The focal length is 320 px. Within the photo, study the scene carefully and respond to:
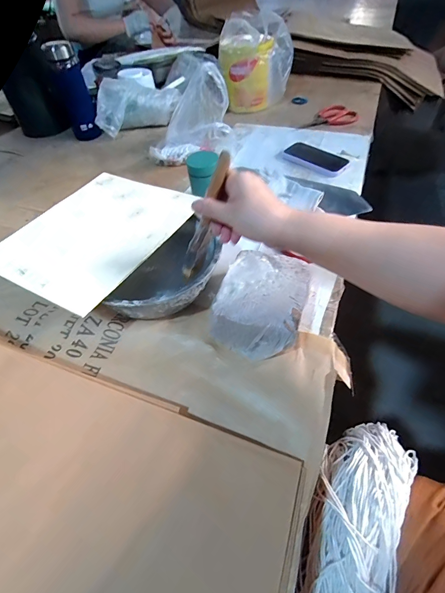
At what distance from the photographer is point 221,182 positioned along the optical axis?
368 millimetres

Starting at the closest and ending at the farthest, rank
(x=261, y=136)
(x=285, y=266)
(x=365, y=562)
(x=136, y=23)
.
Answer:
(x=365, y=562) < (x=285, y=266) < (x=261, y=136) < (x=136, y=23)

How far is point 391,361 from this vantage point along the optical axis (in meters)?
1.077

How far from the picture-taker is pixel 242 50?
34.80 inches

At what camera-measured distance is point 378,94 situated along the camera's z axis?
1.051 m

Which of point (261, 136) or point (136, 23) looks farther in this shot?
point (136, 23)

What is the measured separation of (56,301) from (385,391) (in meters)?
1.065

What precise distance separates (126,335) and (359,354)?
91.1 centimetres

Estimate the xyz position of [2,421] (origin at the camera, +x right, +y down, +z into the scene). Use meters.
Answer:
(-0.238, 0.136, 0.347)

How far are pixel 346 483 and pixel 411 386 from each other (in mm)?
798

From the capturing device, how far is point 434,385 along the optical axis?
1022 millimetres

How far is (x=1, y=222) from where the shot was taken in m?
0.677

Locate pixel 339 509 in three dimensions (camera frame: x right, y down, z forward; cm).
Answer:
(13.7, 25.1, 37.8)

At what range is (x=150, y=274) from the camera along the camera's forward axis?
48.0cm

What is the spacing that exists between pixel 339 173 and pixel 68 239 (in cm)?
58.8

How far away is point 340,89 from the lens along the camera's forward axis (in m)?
1.104

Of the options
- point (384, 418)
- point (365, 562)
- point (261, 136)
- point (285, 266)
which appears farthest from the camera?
point (384, 418)

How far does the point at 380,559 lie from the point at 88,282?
46.7 centimetres

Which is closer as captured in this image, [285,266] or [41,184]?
[285,266]

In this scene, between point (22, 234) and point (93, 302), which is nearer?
point (93, 302)

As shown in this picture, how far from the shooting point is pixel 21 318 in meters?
0.494

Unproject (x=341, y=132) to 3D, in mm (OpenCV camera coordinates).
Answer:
(321, -444, 874)

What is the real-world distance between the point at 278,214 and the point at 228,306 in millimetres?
136
